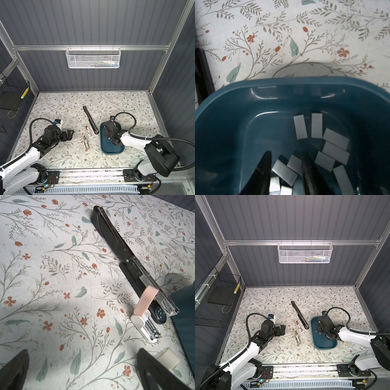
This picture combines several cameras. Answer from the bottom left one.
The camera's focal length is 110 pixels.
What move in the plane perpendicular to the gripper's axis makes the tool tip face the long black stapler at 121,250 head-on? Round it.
right by 9 cm, up by 6 cm
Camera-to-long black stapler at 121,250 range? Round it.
about 25 cm
